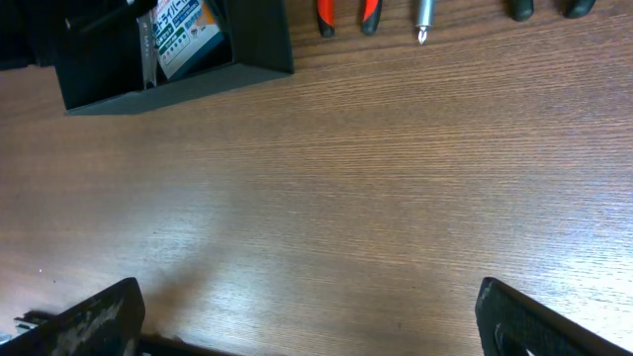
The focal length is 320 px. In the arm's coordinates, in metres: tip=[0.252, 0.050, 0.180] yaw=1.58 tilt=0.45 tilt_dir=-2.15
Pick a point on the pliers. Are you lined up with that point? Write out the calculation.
Pliers: at (323, 26)
Where the gripper would land: (398, 180)
Error right in the image ≈ -0.065 m
Error up in the image ≈ 0.125 m
Image right, in the arm's axes = (cos(yaw), sin(yaw)) = (cos(1.58), sin(1.58)) = (-0.009, 1.000)
Image up, in the arm's axes = (-sin(yaw), cos(yaw)) = (-1.000, -0.009)
Move = error right * image right + error up * image up = -0.065 * (-0.009, 1.000) + 0.125 * (-1.000, -0.009) = (-0.124, -0.066) m
New position = tip + move = (0.252, 0.050) + (-0.124, -0.066) = (0.128, -0.016) m
Length of the move = sqrt((-0.124)^2 + (-0.066)^2) = 0.140 m
Lined up (within 0.02 m)? 0.140 >= 0.02, so no
